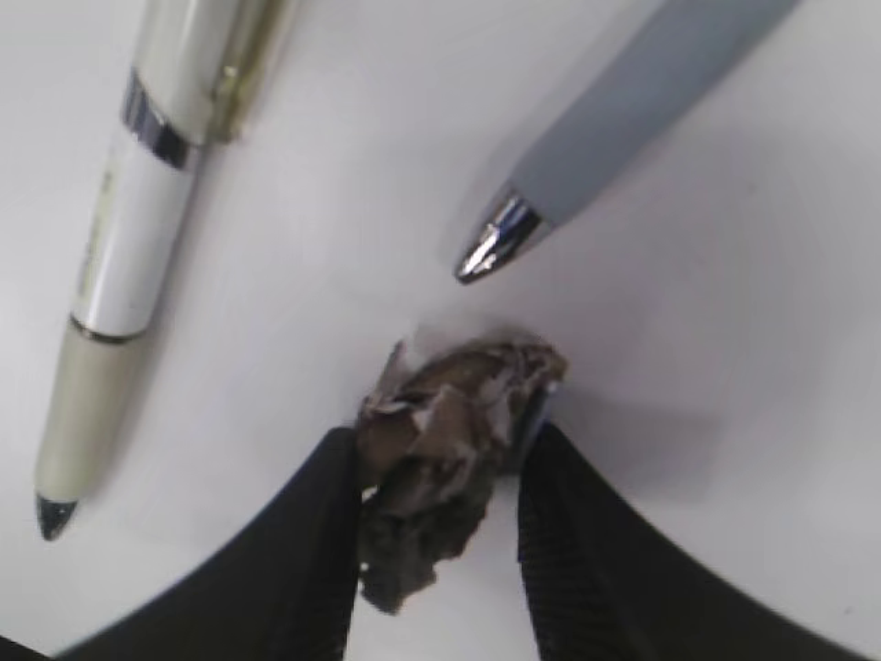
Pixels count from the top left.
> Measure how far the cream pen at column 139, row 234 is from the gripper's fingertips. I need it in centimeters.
6.0 cm
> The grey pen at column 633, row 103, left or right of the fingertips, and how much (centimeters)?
2.4 cm to the right
